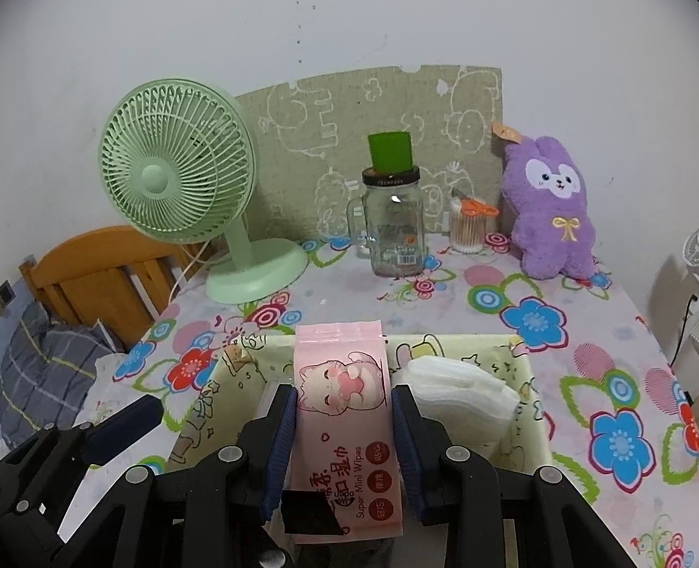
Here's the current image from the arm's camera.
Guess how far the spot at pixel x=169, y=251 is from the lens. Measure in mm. 582 millimeters
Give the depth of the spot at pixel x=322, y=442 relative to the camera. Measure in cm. 10.8 centimeters
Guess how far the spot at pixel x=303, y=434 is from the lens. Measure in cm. 10.9 centimeters
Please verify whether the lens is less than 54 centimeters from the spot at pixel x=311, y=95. yes
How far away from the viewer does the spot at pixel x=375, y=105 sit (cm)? 42.9 centimeters
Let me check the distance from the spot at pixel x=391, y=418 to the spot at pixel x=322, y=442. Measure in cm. 2.8 centimeters
